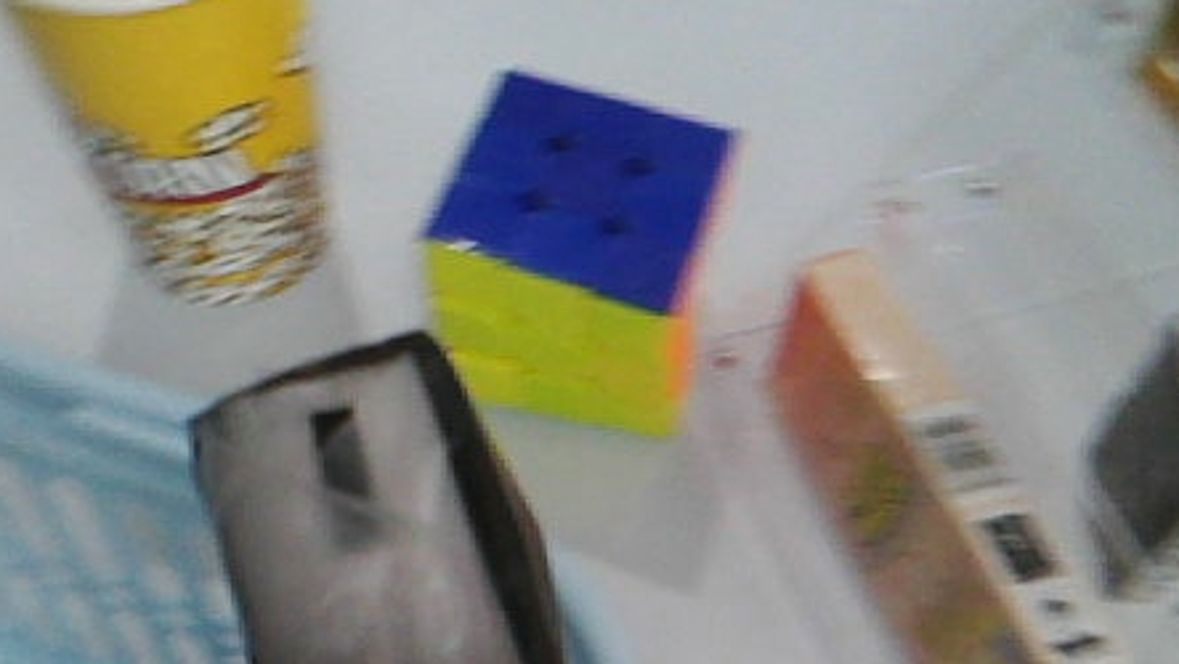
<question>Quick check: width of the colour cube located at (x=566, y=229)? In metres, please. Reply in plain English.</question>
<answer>A gripper closing on the colour cube located at (x=566, y=229) needs an opening of about 0.089m.</answer>
